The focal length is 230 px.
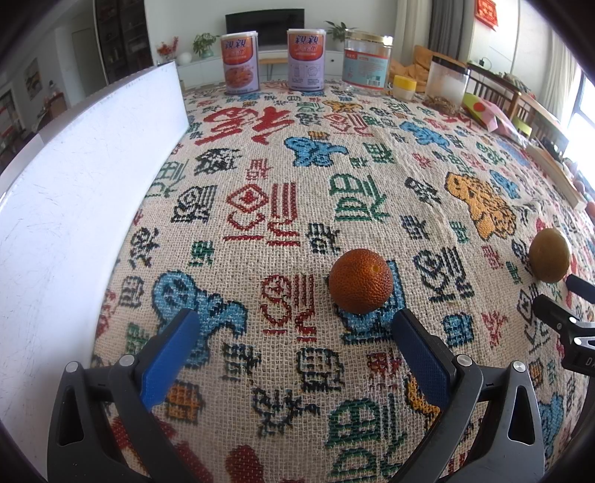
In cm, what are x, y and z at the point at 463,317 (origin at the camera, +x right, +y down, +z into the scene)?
(10.2, 4.3, 10.6)

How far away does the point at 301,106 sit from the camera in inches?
11.11

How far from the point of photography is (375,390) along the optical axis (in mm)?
89

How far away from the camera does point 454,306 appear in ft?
0.366

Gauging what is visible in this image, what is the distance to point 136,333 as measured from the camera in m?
0.102

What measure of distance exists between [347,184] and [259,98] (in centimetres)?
24.9

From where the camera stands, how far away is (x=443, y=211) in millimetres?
157

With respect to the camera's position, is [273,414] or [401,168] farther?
[401,168]

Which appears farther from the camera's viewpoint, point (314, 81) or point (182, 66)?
point (182, 66)

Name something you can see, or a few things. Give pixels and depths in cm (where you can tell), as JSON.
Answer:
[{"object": "white board", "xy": [74, 208]}, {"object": "clear jar", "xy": [366, 60]}, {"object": "yellow-lidded pot", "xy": [405, 86], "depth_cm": 31.7}]

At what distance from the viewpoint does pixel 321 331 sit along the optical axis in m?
0.108

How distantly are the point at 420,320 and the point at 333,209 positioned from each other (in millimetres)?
93

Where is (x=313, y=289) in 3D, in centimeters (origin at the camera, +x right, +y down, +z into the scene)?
(1.0, 2.3, 12.2)

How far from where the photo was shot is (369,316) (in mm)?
112

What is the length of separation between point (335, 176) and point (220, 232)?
0.333 feet

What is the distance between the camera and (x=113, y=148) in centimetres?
11.8

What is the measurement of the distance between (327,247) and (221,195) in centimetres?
9.0

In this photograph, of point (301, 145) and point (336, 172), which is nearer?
point (336, 172)
